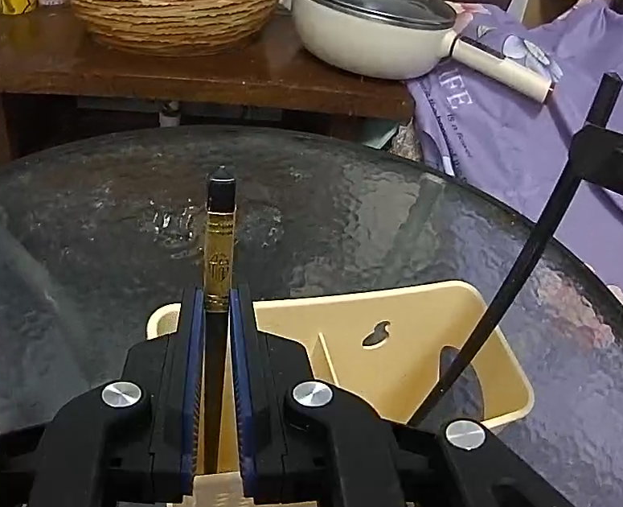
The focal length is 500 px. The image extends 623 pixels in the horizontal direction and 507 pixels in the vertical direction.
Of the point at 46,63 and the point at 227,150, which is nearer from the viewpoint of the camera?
the point at 227,150

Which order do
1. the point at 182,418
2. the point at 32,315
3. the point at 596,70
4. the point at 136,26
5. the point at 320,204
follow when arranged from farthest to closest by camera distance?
1. the point at 596,70
2. the point at 136,26
3. the point at 320,204
4. the point at 32,315
5. the point at 182,418

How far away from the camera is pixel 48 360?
1.024 feet

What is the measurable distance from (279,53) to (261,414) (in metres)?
0.80

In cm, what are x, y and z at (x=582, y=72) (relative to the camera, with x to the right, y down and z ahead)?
(54.9, -32.1, 82.1)

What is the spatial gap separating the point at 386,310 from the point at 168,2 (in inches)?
22.97

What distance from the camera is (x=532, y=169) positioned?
733mm

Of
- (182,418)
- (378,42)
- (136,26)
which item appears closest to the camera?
(182,418)

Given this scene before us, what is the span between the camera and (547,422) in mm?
361

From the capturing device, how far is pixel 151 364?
0.09 meters

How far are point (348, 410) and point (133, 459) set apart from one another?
0.111 ft

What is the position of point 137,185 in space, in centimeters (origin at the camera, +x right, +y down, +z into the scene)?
(-17.5, -6.6, 47.2)

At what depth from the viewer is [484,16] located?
0.80 m

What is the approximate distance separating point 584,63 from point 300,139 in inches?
26.31

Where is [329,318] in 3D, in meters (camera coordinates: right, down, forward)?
(0.008, 0.028, 0.211)

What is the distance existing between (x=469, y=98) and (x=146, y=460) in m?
0.80

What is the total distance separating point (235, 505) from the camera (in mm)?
173

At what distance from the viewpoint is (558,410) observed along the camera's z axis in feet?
1.22

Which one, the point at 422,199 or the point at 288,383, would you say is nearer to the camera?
the point at 288,383

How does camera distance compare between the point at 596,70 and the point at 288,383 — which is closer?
the point at 288,383

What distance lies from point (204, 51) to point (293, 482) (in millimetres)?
744

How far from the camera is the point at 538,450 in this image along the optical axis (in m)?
0.34

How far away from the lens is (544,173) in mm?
727
